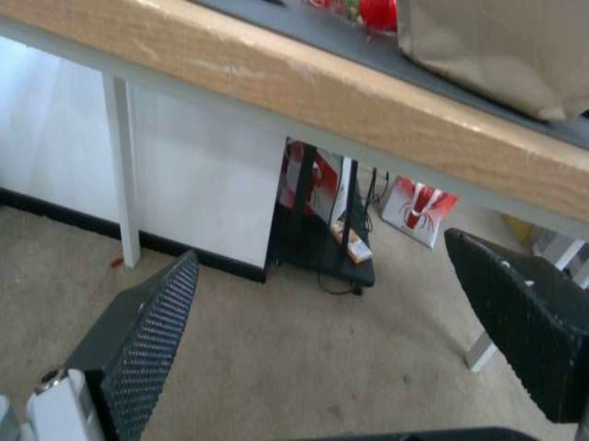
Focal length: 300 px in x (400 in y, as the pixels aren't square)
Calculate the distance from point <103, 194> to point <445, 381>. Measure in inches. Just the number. 48.1
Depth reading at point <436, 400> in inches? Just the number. 37.2
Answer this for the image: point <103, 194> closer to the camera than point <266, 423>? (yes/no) no
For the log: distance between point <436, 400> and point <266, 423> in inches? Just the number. 21.7
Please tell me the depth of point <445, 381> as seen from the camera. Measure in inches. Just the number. 39.7
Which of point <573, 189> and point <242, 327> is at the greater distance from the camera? point <242, 327>
